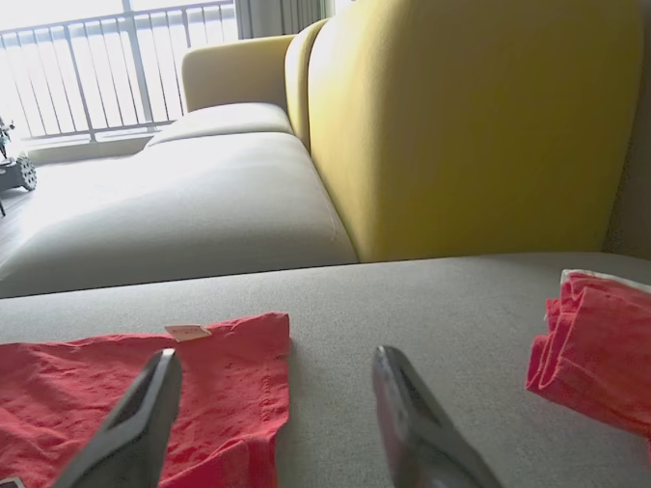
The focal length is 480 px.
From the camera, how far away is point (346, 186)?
2.720ft

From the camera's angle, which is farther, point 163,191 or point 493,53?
point 163,191

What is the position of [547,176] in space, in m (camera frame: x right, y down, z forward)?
(0.270, -0.080, 0.634)

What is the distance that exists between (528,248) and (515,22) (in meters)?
0.27

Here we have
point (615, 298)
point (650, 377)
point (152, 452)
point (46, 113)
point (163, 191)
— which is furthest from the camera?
point (46, 113)

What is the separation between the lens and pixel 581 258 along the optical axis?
1.768 feet

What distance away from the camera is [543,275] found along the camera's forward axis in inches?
18.76

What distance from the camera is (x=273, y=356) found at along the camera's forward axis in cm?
32.1

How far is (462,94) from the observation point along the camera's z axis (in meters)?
0.60

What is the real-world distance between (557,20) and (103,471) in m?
0.65

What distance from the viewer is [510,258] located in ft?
1.77

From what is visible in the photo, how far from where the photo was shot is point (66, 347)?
0.34 meters

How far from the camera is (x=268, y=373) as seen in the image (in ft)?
1.00

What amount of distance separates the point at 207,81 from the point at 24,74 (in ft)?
6.39

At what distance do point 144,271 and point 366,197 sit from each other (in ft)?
1.10

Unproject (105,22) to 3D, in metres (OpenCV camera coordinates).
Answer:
(-1.670, -1.674, 3.701)

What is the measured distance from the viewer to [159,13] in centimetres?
374.0

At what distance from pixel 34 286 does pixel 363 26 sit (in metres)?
0.60

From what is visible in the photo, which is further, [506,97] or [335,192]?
[335,192]

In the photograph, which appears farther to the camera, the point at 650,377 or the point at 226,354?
the point at 226,354

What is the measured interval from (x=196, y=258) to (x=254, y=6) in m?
3.45

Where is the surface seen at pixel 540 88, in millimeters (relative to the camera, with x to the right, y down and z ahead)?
(242, -173, 601)

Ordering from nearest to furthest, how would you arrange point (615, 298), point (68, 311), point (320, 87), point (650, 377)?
point (650, 377) → point (615, 298) → point (68, 311) → point (320, 87)
